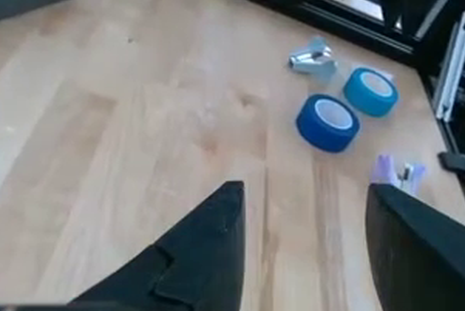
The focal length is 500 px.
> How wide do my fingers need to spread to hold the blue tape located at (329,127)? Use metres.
0.058
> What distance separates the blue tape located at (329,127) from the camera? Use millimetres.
486
